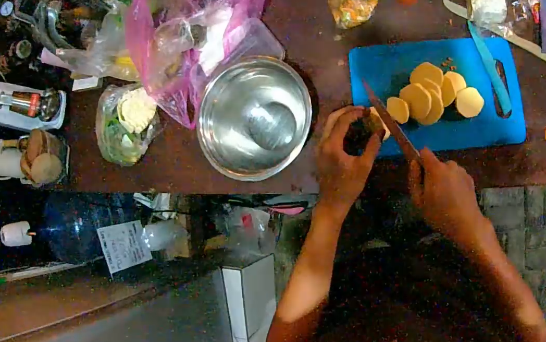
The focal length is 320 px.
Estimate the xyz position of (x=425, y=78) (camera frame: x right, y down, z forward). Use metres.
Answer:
(0.234, -0.145, 0.442)

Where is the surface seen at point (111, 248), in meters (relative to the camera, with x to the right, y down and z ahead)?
(-0.549, 0.255, 0.953)

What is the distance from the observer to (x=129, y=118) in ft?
2.046

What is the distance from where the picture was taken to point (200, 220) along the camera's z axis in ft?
3.899

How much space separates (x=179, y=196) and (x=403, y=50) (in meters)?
0.901

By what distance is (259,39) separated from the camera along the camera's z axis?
1.882 feet

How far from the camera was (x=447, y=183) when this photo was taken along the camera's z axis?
1.275 feet

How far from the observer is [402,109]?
465 mm

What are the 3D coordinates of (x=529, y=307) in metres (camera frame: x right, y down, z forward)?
(0.383, 0.219, 0.342)

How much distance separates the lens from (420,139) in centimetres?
47.8

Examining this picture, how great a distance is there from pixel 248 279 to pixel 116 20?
1.016 metres

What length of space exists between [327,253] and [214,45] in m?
0.434

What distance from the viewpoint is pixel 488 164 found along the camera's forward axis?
426 millimetres

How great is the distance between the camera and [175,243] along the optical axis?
1172 millimetres

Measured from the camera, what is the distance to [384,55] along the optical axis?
19.33 inches
